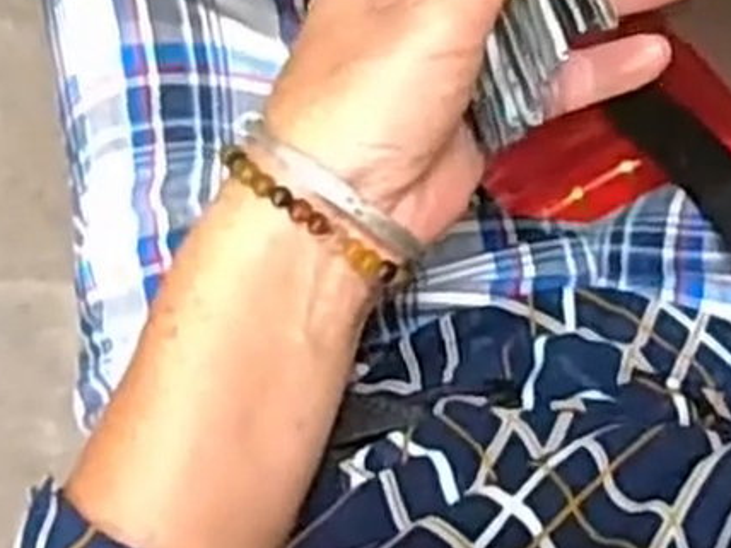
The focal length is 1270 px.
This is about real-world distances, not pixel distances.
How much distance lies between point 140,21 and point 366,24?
0.685 feet

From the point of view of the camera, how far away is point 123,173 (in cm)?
51.3

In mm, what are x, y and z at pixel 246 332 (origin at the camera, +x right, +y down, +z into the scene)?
(-31, 15, 329)

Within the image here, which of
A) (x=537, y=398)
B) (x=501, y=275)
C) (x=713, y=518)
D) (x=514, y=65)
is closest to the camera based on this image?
(x=713, y=518)

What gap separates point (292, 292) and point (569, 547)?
95mm

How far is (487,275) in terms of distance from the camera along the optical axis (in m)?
0.477

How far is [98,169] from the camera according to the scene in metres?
0.521

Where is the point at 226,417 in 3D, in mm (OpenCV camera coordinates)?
(-37, 38, 334)

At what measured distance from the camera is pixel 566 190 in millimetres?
570

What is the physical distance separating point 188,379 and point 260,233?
0.044 metres

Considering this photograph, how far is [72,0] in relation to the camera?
519 mm

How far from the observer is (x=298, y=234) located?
1.057ft

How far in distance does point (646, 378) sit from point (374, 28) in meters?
0.159

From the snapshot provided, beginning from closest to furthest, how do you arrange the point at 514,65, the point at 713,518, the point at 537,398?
the point at 713,518, the point at 514,65, the point at 537,398

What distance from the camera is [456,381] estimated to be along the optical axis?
46.1 centimetres

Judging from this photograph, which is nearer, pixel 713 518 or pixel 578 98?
pixel 713 518

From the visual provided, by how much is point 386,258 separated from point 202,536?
8.9 centimetres

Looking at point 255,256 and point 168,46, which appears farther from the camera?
point 168,46

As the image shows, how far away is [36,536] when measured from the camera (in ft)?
1.144

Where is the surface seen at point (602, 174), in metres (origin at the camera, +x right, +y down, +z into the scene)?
(0.106, -0.044, 0.570)

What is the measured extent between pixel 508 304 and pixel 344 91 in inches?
6.31

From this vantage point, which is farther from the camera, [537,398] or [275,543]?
[537,398]

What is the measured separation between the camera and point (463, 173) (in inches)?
13.87
